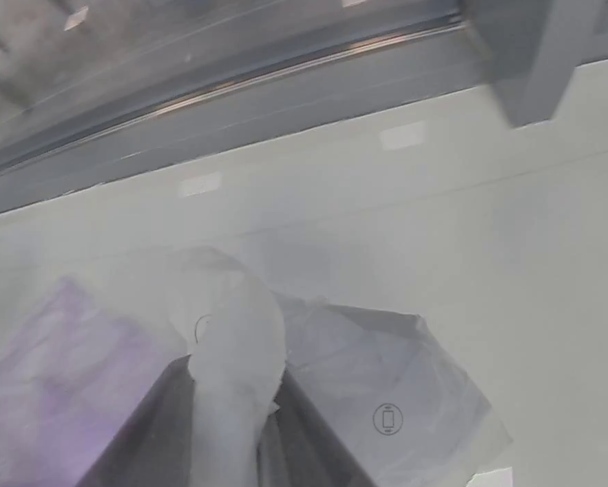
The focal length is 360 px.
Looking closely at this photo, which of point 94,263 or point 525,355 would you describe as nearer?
point 525,355

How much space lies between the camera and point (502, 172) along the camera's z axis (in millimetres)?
402

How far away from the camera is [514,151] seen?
0.403 meters

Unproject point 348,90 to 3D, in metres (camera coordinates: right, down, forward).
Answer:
(0.067, -0.206, 0.466)

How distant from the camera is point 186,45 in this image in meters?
0.460

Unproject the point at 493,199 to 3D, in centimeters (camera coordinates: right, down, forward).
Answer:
(22.2, -4.4, 40.0)

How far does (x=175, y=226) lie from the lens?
48.9 centimetres

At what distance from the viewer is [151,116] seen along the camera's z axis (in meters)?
0.491

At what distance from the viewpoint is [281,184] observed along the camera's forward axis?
18.33 inches

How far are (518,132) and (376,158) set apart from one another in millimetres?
183

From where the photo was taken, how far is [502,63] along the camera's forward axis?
38.9cm

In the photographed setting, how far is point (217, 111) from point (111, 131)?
18.8cm

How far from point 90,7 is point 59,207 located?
37.4 centimetres

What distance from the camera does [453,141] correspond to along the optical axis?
424mm

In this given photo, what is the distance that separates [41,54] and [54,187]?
0.893ft

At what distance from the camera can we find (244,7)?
412 millimetres

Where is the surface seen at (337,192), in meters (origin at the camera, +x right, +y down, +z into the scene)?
(0.043, -0.062, 0.446)

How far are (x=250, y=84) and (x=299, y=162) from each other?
0.436 feet

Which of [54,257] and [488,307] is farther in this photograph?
[54,257]

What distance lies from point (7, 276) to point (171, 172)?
1.387 feet
